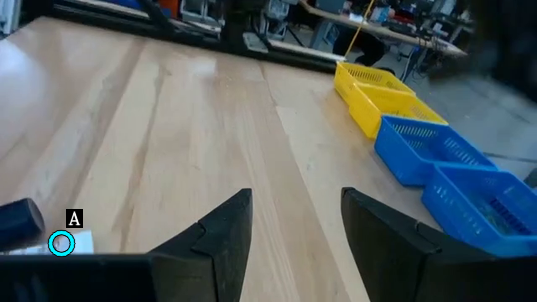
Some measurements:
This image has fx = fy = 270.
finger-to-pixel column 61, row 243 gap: 191 millimeters
